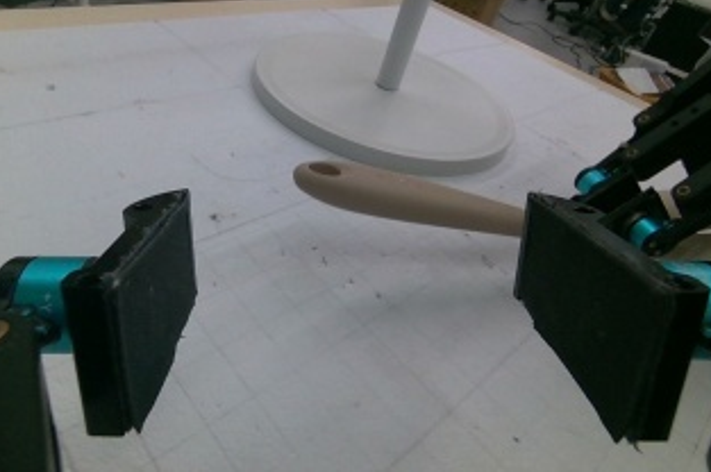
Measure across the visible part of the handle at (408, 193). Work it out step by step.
Physical size: about 1.8 cm
Endpoints: (403, 220), (412, 178)
Apparent size = sqrt((412 - 403)^2 + (220 - 178)^2) = 43 px
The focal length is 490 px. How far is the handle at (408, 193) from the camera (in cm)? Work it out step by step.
Depth = focal length * physical size / apparent size = 490 * 1.8 / 43 = 20.5 cm
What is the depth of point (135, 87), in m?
0.336
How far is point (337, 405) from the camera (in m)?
0.183
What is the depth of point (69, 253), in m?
0.213
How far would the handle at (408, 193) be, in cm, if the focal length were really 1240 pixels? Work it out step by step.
Depth = focal length * physical size / apparent size = 1240 * 1.8 / 43 = 51.9 cm
